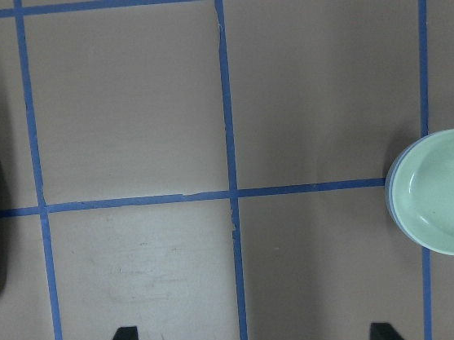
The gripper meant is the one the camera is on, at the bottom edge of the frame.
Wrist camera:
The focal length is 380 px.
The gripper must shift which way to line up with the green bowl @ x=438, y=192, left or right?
right
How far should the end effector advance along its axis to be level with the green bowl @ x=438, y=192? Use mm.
313
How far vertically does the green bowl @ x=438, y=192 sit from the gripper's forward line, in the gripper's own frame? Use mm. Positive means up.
+29
